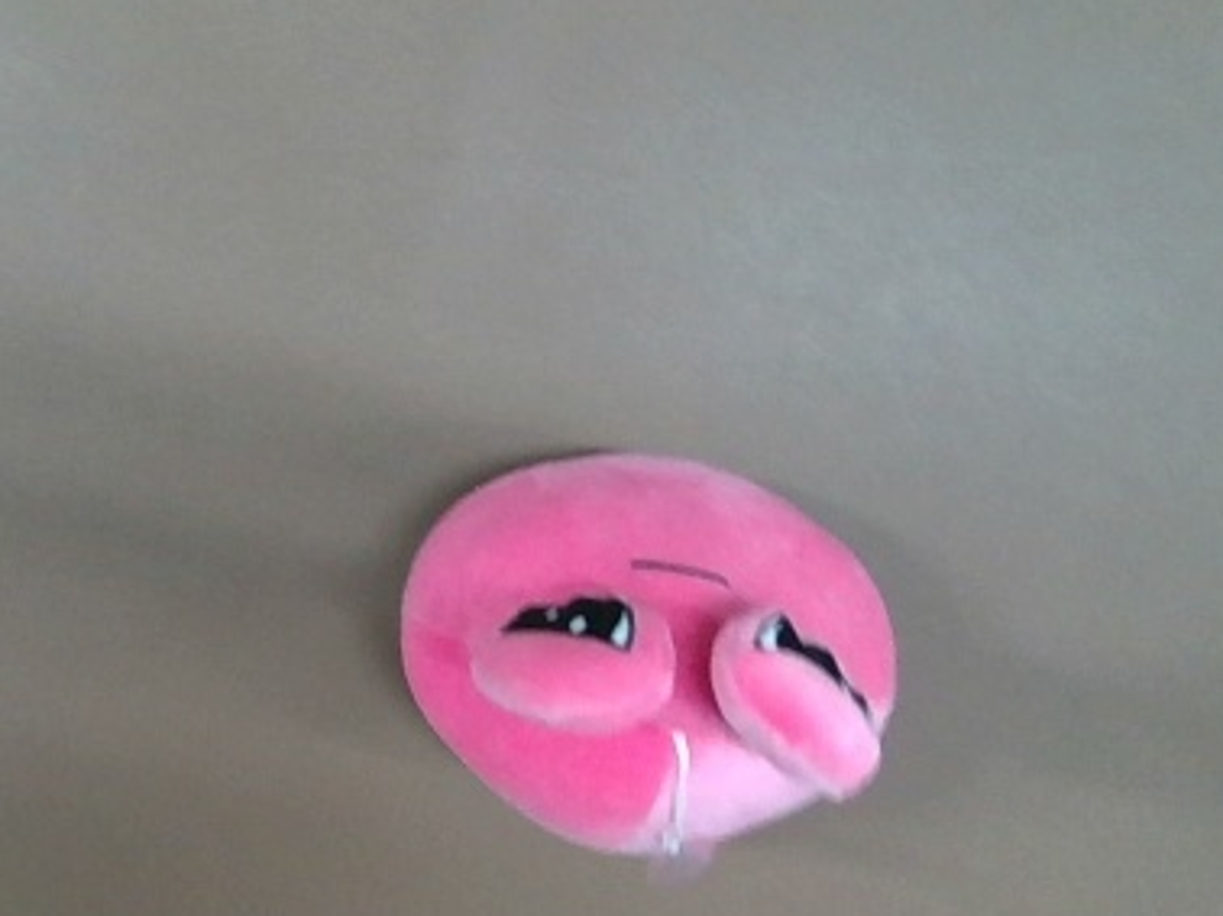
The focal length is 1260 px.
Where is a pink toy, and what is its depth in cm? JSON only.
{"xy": [645, 648], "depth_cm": 37.5}
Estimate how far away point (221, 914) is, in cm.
61.9
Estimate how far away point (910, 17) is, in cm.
50.4
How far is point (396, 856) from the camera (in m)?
0.599
